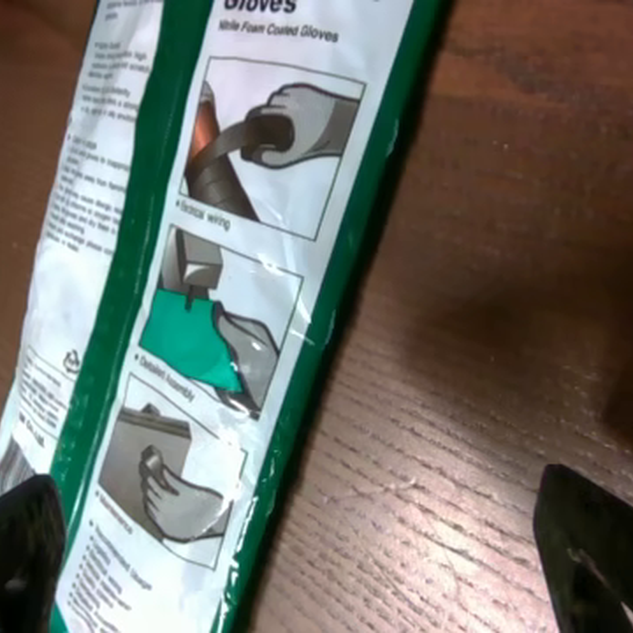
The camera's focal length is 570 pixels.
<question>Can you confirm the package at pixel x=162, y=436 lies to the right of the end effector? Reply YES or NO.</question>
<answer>NO</answer>
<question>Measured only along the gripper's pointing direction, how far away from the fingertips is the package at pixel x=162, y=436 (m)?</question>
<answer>0.063</answer>
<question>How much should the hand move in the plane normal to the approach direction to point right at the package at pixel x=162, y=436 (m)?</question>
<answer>0.037 to the left, 0.029 down</answer>
